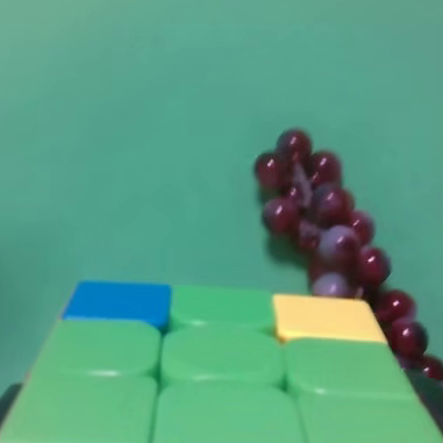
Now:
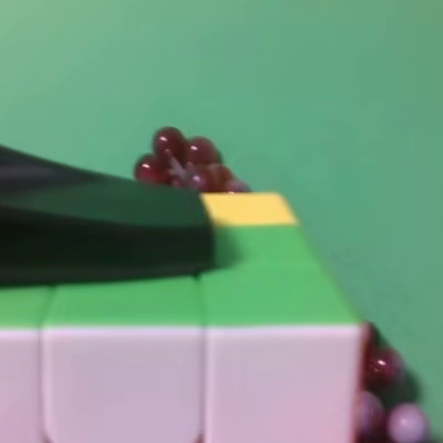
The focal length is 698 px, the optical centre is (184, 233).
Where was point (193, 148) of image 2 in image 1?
[320, 163]
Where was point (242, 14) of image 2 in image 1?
[409, 43]
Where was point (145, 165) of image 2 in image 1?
[268, 163]
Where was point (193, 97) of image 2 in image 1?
[332, 109]
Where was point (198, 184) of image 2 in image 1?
[332, 204]
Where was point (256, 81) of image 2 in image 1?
[404, 116]
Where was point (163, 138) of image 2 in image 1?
[291, 143]
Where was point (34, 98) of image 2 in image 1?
[156, 50]
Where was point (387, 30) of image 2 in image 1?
out of view
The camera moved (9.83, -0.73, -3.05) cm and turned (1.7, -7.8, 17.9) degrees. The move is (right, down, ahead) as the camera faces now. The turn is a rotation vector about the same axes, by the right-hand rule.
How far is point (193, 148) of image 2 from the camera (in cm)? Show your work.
Match in image 1: (320, 163)
Lens distortion: small
With the camera's turn undone = (320, 163) rotated by (-1.7, 7.8, -17.9) degrees = (393, 127)
Shift in x = 393 - 193 = 200 px
Pixels from centre = 393 - 184 = 209 px
Depth = (focal length · move right - pixels from centre · move ahead) / shift = (698 · 9.83 - 209 · (-3.05)) / 200 = (6861.34 - (-637.45)) / 200 = 7498.79 / 200 = 37.5 cm
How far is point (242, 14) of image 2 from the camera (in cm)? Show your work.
Match in image 1: (409, 43)
Lens distortion: small
With the camera's turn undone = (409, 43) rotated by (-1.7, 7.8, -17.9) degrees = (444, -21)
Shift in x = 444 - 242 = 202 px
Pixels from centre = 444 - 184 = 260 px
Depth = (focal length · move right - pixels from centre · move ahead) / shift = (698 · 9.83 - 260 · (-3.05)) / 202 = (6861.34 - (-793)) / 202 = 7654.34 / 202 = 37.9 cm
